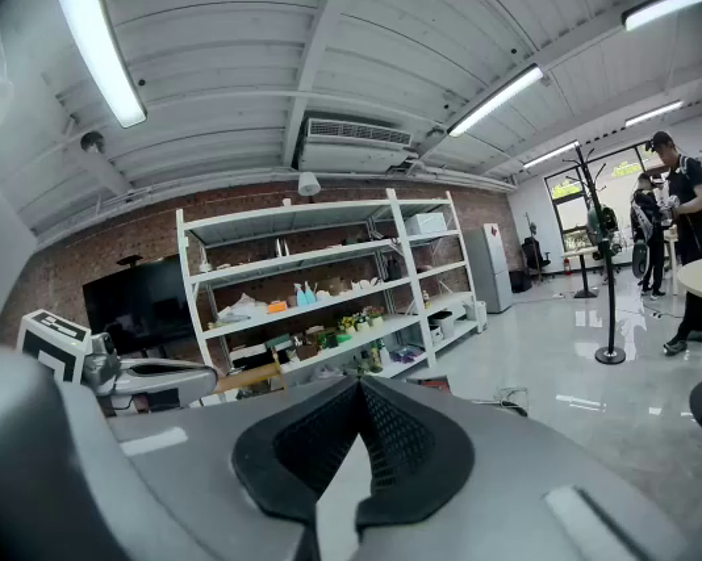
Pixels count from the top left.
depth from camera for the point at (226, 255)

Maybe 1880 millimetres.

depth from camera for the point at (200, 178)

Maybe 1711 millimetres.

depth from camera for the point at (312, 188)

Maybe 1716 millimetres.

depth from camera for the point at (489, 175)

Maybe 3864 millimetres.

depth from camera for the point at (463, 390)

Maybe 1324 millimetres.

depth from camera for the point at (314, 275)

Maybe 2191 millimetres.

